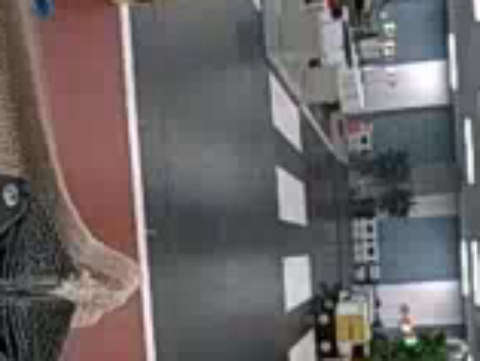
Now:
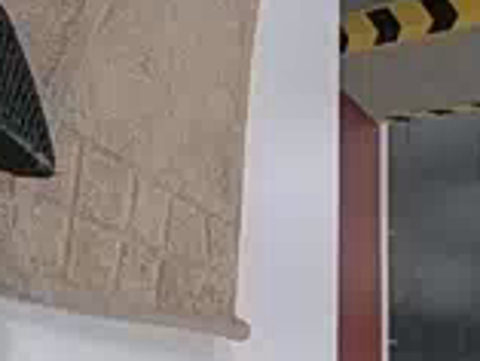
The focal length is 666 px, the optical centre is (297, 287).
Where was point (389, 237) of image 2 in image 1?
[140, 126]
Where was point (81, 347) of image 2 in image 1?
out of view
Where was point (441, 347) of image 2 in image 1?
[205, 234]
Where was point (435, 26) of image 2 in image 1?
out of view
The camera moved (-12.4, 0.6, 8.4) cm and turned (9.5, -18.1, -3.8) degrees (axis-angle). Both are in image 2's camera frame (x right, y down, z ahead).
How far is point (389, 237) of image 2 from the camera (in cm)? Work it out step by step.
Same point in image 1: (140, 126)
Lens distortion: small
Without the rotation = (140, 126) rotated by (-9.5, 18.1, 3.8) degrees = (362, 240)
Parallax in x = 362 - 389 = -27 px
Pixels from centre = 362 - 297 = 65 px
Depth = (focal length · move right - pixels from centre · move ahead) / parallax = (666 · (-12.4) - 65 · 8.4) / (-27) = (-8258.4 - 546) / (-27) = -8804.4 / (-27) = 326.1 cm
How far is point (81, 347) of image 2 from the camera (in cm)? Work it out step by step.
Same point in image 1: out of view, so can't triangulate
Depth by eye ≈ 27.6 cm
